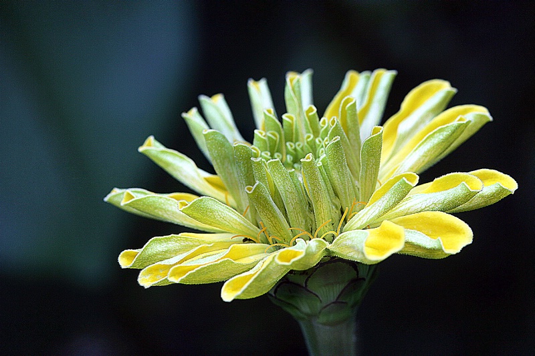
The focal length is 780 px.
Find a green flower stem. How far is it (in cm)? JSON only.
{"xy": [330, 338], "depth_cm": 11.8}
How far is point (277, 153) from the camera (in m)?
0.121
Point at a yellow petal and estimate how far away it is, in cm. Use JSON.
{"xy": [433, 126], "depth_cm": 12.1}
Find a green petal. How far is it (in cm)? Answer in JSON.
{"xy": [168, 248], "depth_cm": 10.8}
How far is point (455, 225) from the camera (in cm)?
10.0
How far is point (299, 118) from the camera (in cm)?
12.3
